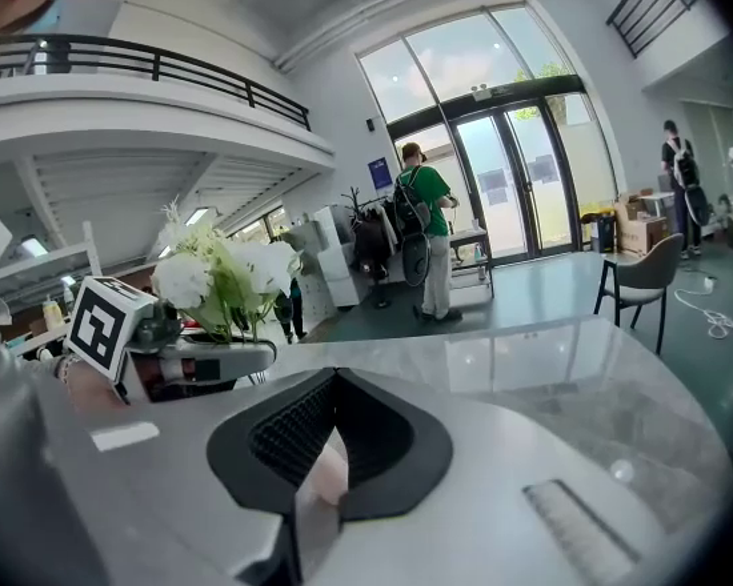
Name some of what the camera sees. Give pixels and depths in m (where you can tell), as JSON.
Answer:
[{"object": "chair", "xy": [644, 281]}, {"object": "flowers", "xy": [223, 279]}, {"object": "standing person", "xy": [432, 233], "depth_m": 1.748}]

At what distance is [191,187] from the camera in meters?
1.819

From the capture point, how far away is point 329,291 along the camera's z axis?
11.260 ft

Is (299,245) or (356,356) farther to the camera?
(299,245)

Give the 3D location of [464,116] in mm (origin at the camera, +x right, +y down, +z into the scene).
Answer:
(1581, -2620, 2293)

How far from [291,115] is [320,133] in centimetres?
61.0

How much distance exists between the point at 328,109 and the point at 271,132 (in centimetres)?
159.3

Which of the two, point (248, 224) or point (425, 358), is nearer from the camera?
point (425, 358)

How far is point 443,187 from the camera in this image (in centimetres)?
158.8

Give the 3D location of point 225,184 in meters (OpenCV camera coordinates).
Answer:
(-2.290, -1.769, 2.553)

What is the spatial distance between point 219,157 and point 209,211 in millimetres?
1454

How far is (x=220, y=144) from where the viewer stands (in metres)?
1.315

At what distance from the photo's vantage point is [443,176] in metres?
2.805

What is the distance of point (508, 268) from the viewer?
272.5 cm

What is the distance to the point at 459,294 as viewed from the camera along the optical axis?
2.499m

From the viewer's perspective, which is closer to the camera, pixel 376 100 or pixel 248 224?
pixel 376 100

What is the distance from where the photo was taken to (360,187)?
300.3 centimetres

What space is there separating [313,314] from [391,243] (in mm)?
2008
